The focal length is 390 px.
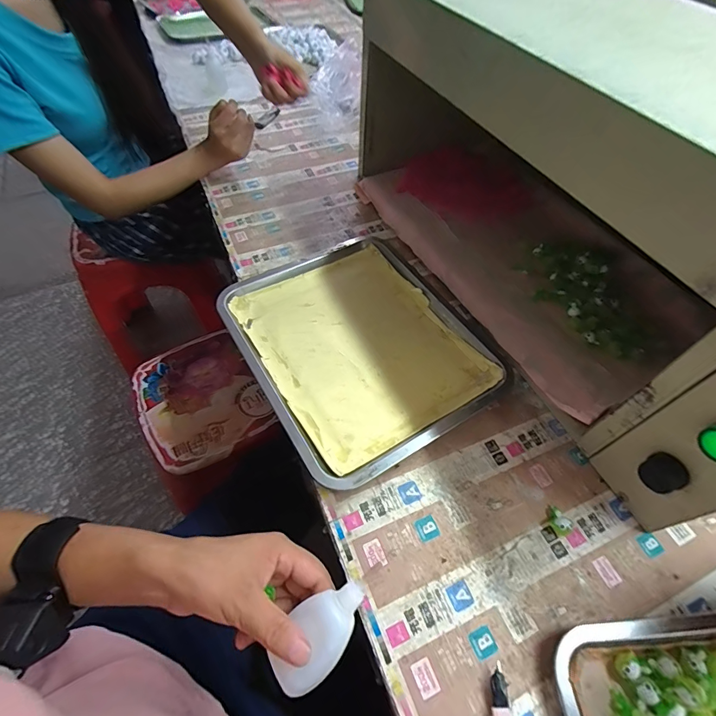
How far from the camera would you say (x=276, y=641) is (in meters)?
0.260

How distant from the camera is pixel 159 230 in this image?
0.904 meters

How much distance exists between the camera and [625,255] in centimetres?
57.2

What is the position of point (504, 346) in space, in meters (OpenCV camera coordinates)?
(0.182, -0.014, 0.487)

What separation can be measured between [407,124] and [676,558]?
698 millimetres

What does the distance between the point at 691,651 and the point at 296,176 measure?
81.1 cm

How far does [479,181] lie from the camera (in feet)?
2.277

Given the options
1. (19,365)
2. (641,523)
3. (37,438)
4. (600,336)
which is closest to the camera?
(641,523)

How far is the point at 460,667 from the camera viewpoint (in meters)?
0.315

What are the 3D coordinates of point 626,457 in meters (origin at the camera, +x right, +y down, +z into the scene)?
(0.253, 0.094, 0.370)

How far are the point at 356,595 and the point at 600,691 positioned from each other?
0.216 m

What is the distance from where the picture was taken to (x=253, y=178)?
73.2cm

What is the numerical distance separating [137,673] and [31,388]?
4.226ft

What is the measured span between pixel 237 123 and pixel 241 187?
0.331ft

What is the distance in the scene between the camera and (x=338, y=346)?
0.490m

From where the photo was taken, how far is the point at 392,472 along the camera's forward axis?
0.400m

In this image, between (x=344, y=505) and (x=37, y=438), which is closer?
(x=344, y=505)

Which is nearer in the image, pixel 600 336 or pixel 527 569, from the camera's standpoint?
pixel 527 569

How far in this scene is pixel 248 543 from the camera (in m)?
0.298

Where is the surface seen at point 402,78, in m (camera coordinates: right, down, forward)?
(0.070, -0.434, 0.610)

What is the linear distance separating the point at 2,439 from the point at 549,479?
146.1 cm

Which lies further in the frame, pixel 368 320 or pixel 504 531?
pixel 368 320

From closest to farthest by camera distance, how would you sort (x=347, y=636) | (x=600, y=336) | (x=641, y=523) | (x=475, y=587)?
1. (x=347, y=636)
2. (x=475, y=587)
3. (x=641, y=523)
4. (x=600, y=336)
